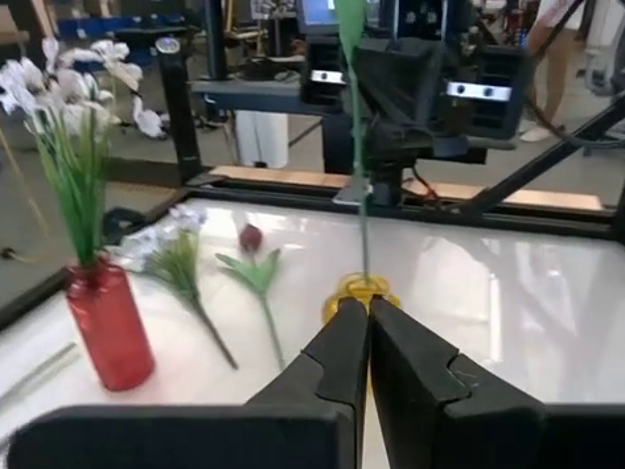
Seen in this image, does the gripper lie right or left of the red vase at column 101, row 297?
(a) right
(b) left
(a)
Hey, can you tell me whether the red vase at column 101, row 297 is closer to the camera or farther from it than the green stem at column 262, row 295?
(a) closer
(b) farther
(a)
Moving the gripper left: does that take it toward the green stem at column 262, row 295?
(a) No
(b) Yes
(b)
